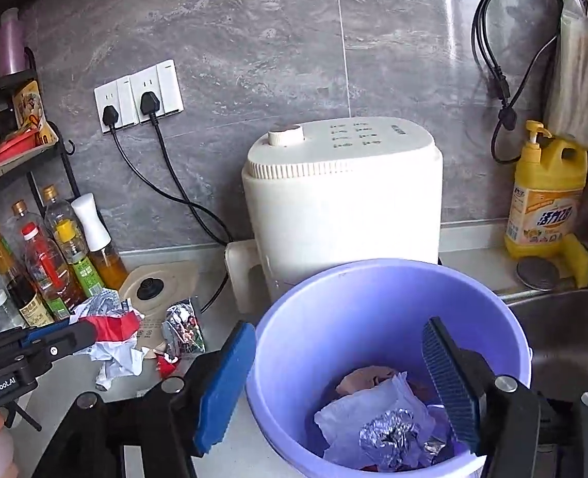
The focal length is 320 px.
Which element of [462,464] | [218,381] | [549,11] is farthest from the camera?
[549,11]

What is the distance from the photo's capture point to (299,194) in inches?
10.33

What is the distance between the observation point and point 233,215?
55.6 cm

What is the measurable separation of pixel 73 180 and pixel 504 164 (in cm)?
81.3

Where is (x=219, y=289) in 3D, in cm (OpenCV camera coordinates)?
(-12.1, 8.1, 49.7)

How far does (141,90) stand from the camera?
0.441m

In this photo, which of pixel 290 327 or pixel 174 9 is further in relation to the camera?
pixel 174 9

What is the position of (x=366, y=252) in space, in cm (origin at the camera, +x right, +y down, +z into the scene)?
(6.5, 1.2, 28.1)

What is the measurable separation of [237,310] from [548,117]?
59.3cm

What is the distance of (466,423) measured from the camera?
0.062 m

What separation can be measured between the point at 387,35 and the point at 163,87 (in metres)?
0.349

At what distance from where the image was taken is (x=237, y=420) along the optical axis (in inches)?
12.94

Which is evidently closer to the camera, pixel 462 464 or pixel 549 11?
pixel 462 464

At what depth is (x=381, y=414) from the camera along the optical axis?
246mm

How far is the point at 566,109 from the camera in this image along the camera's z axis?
0.315m

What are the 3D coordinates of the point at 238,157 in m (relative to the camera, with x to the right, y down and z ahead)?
(-0.093, -0.130, 0.499)

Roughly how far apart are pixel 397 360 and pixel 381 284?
9.4 centimetres

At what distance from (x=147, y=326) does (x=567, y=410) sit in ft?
1.686

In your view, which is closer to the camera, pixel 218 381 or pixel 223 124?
pixel 218 381

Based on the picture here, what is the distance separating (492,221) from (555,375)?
0.326 m

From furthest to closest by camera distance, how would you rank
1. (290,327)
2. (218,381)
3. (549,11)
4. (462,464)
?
(549,11) > (290,327) > (462,464) > (218,381)

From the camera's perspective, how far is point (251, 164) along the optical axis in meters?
0.283

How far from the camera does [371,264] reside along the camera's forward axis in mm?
272
